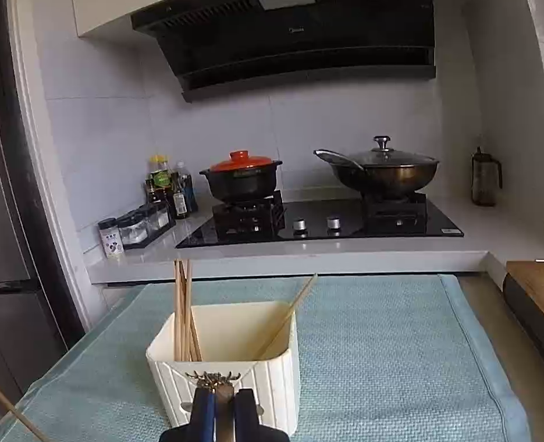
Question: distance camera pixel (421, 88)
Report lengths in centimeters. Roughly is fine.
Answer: Approx. 116 centimeters

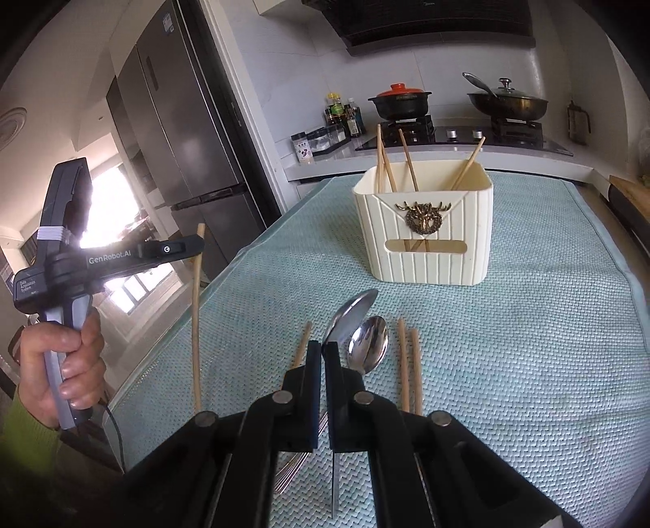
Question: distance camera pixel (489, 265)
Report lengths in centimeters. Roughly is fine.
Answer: Approx. 28 centimeters

